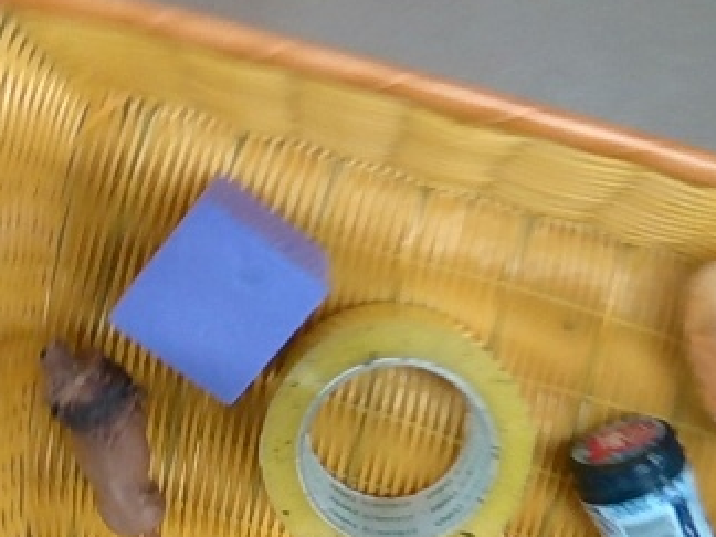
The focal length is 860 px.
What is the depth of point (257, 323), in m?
0.327
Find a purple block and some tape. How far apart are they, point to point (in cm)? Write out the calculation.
Purple block: pixel (237, 277), depth: about 32.2 cm
Tape: pixel (423, 533), depth: about 36.8 cm
Gap across the image: about 13.2 cm
Depth gap = 36.8 - 32.2 = 4.6 cm
Straight-line distance = sqrt(gap across the image^2 + depth gap^2) = sqrt(13.2^2 + 4.6^2) = 14.0 cm
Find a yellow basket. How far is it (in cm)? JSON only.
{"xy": [555, 233], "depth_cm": 37.3}
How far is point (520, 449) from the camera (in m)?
0.351
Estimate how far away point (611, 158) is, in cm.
30.9
